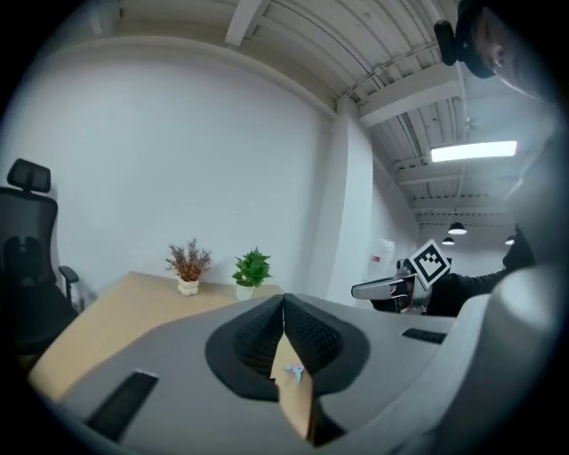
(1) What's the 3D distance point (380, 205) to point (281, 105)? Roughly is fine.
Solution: approx. 2.6 meters
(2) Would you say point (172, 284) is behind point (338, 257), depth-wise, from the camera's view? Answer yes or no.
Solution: no
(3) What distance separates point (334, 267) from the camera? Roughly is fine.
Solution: approx. 1.2 meters
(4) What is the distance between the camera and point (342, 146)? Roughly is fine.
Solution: approx. 1.5 meters
